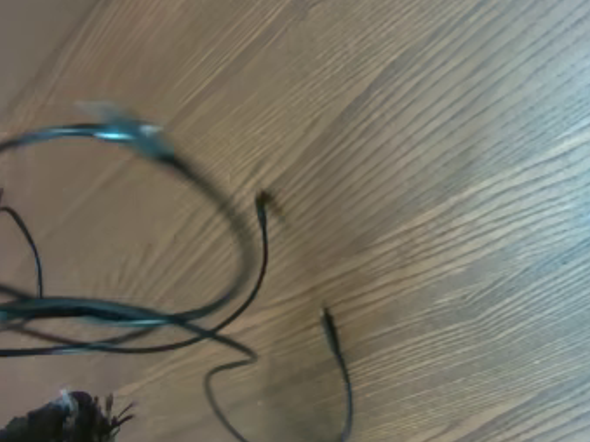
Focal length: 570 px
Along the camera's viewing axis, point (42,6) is 63 centimetres out.
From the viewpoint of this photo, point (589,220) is 37 centimetres away.
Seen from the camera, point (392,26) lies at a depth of 44 centimetres.
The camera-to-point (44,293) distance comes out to 78 centimetres.
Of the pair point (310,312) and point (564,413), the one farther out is point (310,312).
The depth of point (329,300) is 51 centimetres.
